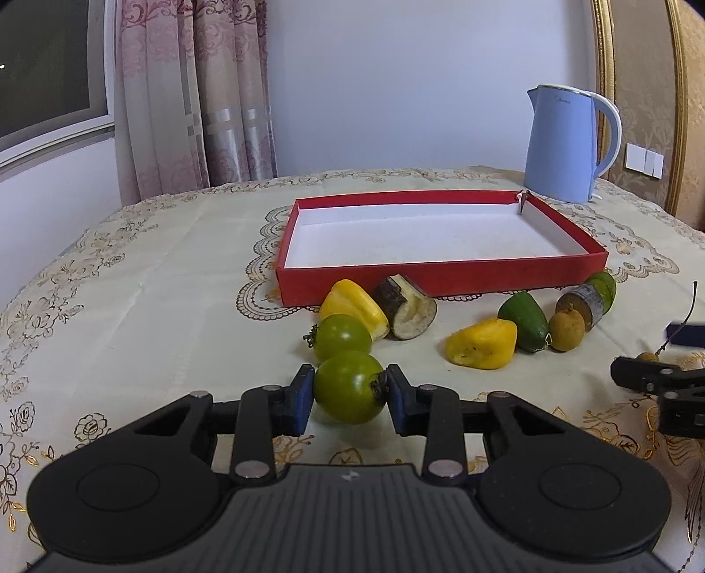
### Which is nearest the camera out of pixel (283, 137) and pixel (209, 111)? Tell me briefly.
It looks like pixel (209, 111) is nearer.

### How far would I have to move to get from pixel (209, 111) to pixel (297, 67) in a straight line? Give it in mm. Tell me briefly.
About 522 mm apart.

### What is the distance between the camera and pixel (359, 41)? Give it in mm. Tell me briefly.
I'd estimate 981 mm.

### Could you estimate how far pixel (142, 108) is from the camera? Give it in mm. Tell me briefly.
About 649 mm from the camera.

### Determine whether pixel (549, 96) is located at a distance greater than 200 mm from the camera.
yes

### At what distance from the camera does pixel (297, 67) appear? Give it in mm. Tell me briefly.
It's roughly 1091 mm from the lens.

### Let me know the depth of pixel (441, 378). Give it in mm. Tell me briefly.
The camera is 189 mm from pixel (441, 378).

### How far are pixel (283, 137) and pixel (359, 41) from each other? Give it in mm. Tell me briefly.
Looks like 514 mm.

